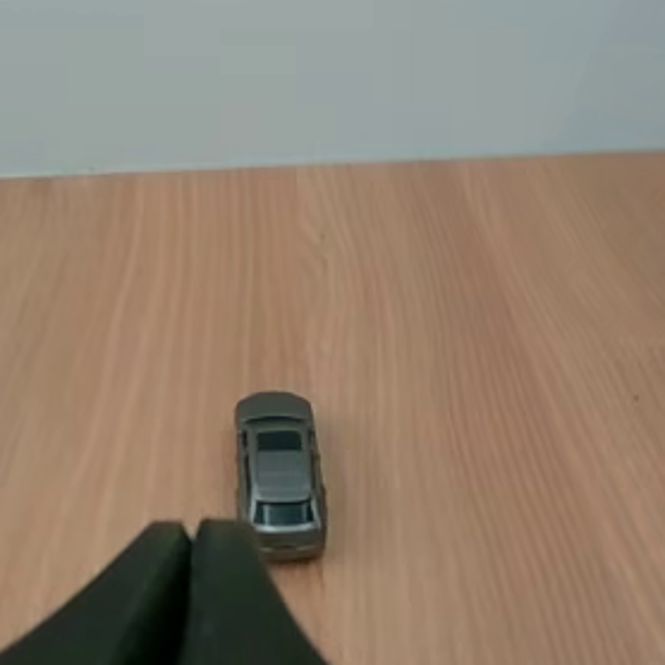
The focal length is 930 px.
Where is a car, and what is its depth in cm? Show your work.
Location: (283, 498)
Edges: (239, 477), (320, 474)
Size in the image = √((320 - 239)² + (477 - 474)²) = 81 px
Real size ≈ 2.4 cm
Distance from the camera = focal length × real size / size in the image = 930 × 2.4 / 81 = 27.6 cm
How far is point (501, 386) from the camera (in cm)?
33.8
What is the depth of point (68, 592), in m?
0.267
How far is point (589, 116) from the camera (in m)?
0.477
